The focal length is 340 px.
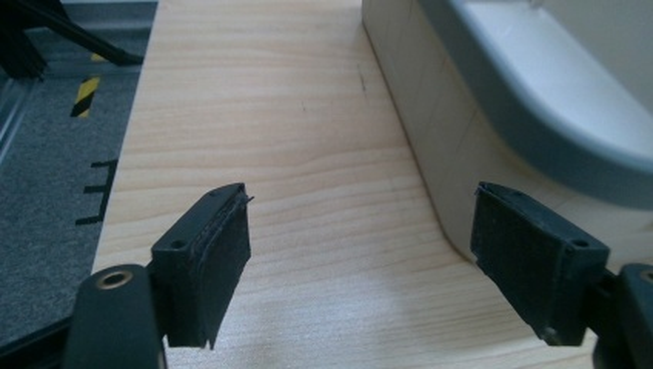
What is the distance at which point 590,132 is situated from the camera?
21.5cm

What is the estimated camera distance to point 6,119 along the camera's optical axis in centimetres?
90.3

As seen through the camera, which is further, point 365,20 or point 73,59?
point 73,59

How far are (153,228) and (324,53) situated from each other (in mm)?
172

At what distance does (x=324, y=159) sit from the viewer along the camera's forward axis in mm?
193

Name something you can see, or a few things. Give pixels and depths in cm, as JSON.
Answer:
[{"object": "bin wall", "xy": [430, 131], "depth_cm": 16.7}]

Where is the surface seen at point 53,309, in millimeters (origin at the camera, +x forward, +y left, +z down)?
(633, 523, 239)

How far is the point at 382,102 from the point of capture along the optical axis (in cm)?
22.4

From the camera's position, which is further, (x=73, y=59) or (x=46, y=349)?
(x=73, y=59)

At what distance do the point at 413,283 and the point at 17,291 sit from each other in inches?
32.68

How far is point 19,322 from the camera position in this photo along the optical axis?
61.8 centimetres

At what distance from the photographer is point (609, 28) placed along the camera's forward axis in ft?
0.819

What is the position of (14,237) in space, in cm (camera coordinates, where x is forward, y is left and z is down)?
(71.3, 67.1, 11.4)

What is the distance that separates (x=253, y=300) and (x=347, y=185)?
7.6cm

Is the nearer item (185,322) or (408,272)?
(185,322)

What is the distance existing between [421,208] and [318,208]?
0.179ft

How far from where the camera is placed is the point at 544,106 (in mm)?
91

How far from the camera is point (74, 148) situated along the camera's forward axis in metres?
0.860
